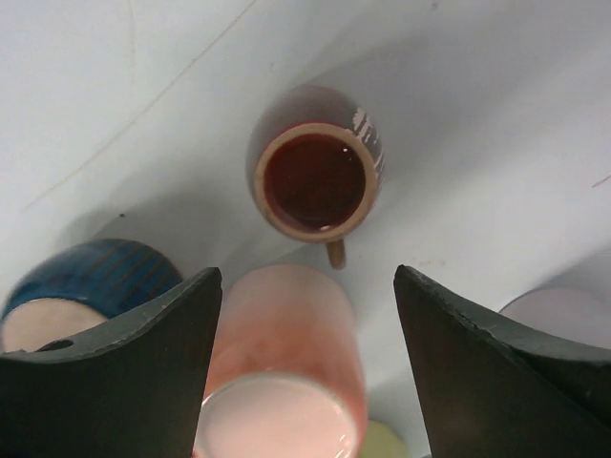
Depth to the surface at 355,374, please. (Unit: meters) Digits only.

0.171

Range to the surface at 171,192? (Unit: meters) Digits only.

0.215

For this image, determine the depth of the surface at 242,63. (Unit: meters) Digits only.

0.192

Distance from camera: which is greater, the surface at 115,158 or the surface at 270,377?

surface at 115,158

How far is the surface at 115,158 from the surface at 270,377? (Unit: meters) Digits only.

0.149

Please identify which of the surface at 490,238 and the surface at 351,201 is nearest the camera.

surface at 351,201

Measure the surface at 490,238 to the surface at 242,63, straight line. (Unit: meters) Digits only.

0.171

